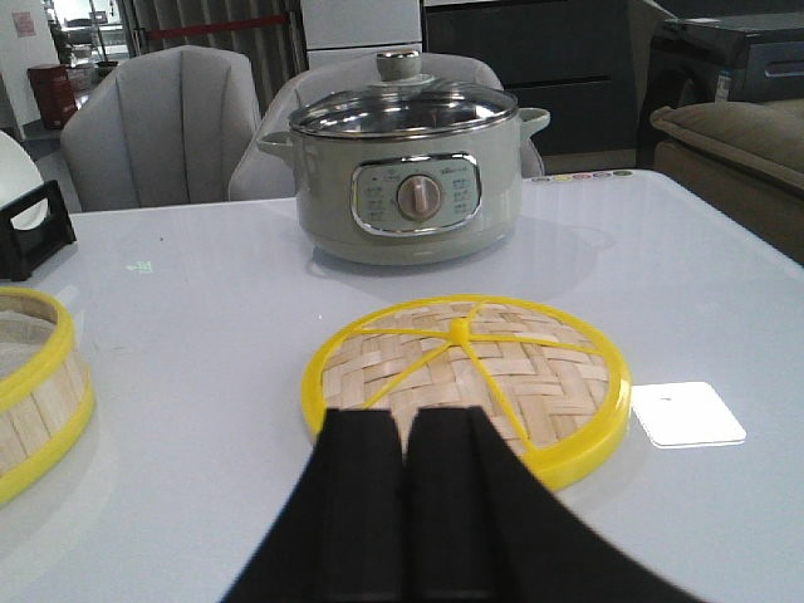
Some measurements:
<question>With 12 o'clock as straight ahead, which is closer to the direction of the woven lid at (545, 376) for a viewer at the camera looking where it looks: 9 o'clock or 3 o'clock?</question>
<answer>3 o'clock</answer>
<question>Would someone who claims the woven lid lies right of the image centre be mistaken?</question>
<answer>no</answer>
